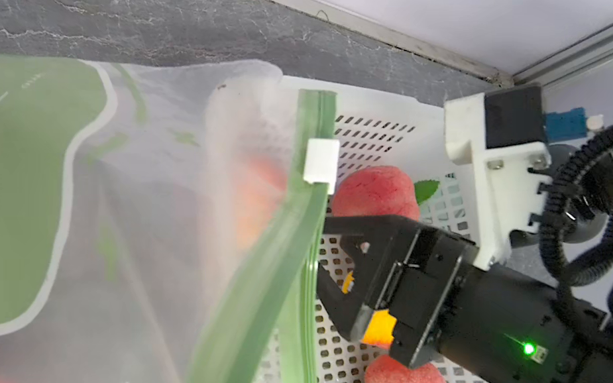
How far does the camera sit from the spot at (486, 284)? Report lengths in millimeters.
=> roughly 236 millimeters
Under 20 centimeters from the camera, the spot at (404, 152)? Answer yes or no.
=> no
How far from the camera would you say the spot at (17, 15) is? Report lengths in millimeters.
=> roughly 310 millimeters
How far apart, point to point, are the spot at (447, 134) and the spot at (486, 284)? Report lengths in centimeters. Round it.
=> roughly 8 centimeters
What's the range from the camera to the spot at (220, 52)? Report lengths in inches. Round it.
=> roughly 17 inches
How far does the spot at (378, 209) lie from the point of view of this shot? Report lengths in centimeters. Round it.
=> roughly 40 centimeters
